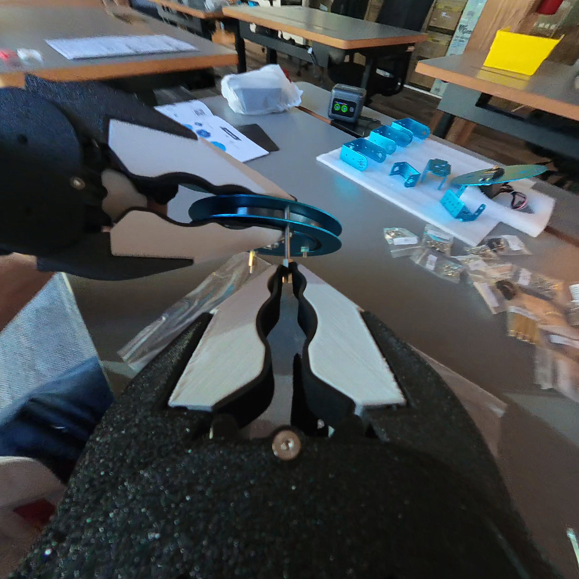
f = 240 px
Identify whichever of the point at <159, 16> and the point at <566, 485> lies farther from the camera. point at <159, 16>
what depth is the point at <388, 7> at
Answer in inches. A rough figure will do. 77
How far back from the lens is the point at <464, 64>? Answer in inches. A rough figure will do. 41
Camera-to-point at <55, 369> range? Answer in inches. A rough figure will do. 37
How far is the point at <89, 295> from me, looking through this camera? Answer in inches. A rough figure will do. 10
Give the 3D distance separating the point at <159, 16> and the point at <388, 7>. Answer in inches. A rough figure will do. 94
